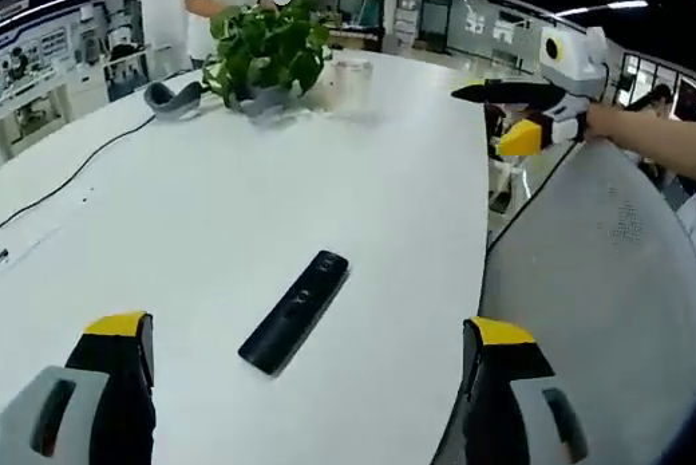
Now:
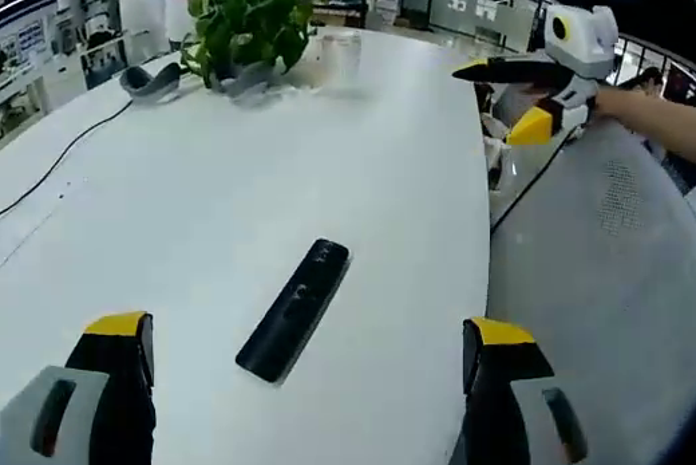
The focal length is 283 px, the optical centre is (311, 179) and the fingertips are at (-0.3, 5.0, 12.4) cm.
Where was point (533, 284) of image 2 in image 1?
[526, 296]
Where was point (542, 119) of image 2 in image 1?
[531, 131]
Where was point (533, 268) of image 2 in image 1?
[526, 281]
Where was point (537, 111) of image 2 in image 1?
[526, 123]
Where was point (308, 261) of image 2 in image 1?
[311, 270]
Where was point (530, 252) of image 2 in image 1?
[524, 266]
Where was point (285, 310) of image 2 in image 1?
[287, 311]
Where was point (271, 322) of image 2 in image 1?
[272, 322]
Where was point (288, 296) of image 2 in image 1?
[290, 299]
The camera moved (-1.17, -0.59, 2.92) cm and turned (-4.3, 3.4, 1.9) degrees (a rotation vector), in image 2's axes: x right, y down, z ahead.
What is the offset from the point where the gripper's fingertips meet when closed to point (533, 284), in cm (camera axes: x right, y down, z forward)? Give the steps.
In image 1: (526, 296)
Lens distortion: too large to triangulate
Estimated depth ≈ 20.4 cm
Right of the camera ≈ 22.2 cm
Down from the camera ≈ 10.6 cm
From the fingertips = (right, down, depth) - fingertips = (22.2, 10.6, 20.4) - (-0.3, 5.0, 12.4) = (22.5, 5.6, 8.0) cm
Between the fingers? no
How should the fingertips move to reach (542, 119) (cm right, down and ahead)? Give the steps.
In image 1: (531, 131)
Lens distortion: too large to triangulate
Estimated depth ≈ 17.3 cm
Right of the camera ≈ 19.2 cm
Down from the camera ≈ -4.9 cm
From the fingertips = (right, down, depth) - fingertips = (19.2, -4.9, 17.3) - (-0.3, 5.0, 12.4) = (19.5, -9.9, 4.9) cm
Between the fingers? no
